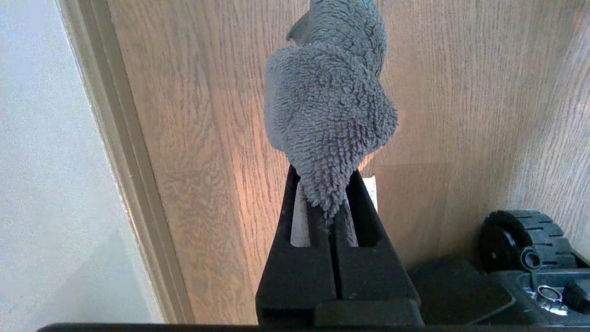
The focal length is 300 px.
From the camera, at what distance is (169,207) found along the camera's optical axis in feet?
1.710

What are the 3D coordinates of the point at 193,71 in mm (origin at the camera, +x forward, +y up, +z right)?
(429, 143, -144)

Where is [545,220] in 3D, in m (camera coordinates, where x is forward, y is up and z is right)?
(0.438, -0.071, 0.369)

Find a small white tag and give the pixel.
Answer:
(369,192)

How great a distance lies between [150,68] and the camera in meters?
0.426

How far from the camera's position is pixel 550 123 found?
0.459m

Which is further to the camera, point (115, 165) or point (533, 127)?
point (533, 127)

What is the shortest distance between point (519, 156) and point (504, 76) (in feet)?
0.447

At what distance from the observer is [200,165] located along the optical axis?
1.607ft

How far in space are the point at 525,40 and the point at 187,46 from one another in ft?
1.532

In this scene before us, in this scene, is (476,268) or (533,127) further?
(476,268)

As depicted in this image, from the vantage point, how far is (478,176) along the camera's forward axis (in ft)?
1.634

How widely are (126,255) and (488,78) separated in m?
0.590

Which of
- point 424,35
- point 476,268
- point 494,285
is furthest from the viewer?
point 476,268

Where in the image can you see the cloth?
(327,106)

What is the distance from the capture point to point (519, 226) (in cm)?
44.1

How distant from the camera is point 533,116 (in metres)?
0.455

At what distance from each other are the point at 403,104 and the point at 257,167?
0.246 metres

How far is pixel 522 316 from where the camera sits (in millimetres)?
307
